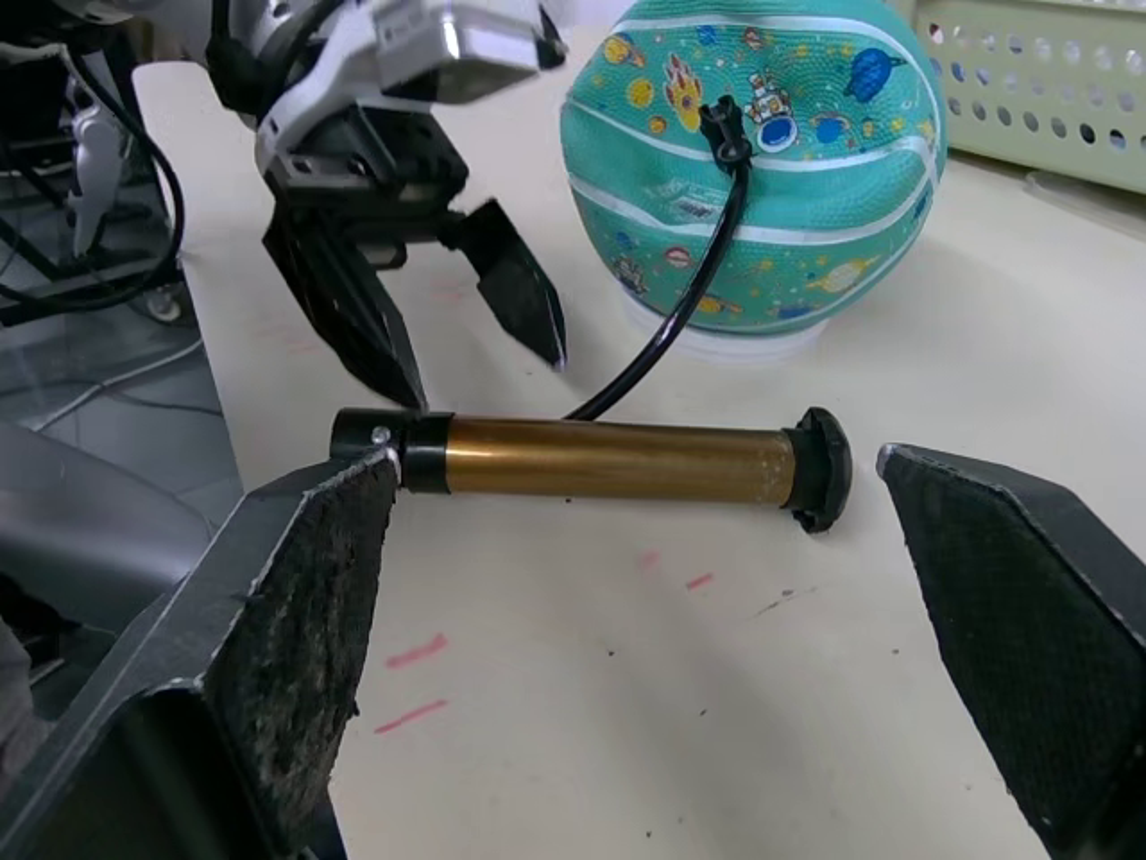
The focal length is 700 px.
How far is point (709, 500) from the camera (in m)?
0.252
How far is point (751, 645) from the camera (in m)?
0.223
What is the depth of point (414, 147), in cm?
23.2
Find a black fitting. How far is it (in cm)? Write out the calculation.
Location: (821, 488)
Edges: (818, 409), (818, 533)
Size in pixels = 533 - 409 = 124 px
Physical size: about 4.5 cm
Depth = focal length * physical size / size in pixels = 700 * 4.5 / 124 = 25.4 cm
